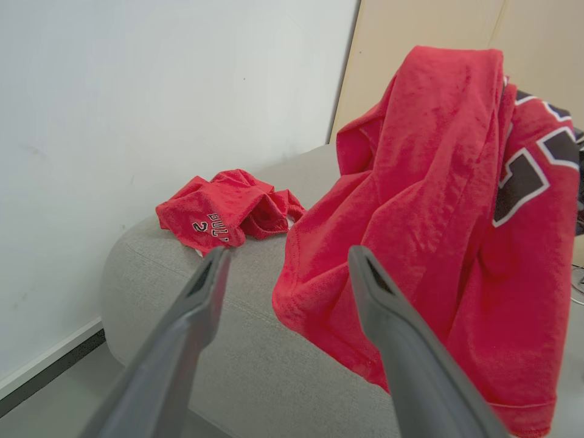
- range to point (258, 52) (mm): 827
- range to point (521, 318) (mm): 159
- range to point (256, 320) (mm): 362
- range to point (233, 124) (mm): 838
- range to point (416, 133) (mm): 195
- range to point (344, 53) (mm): 1429
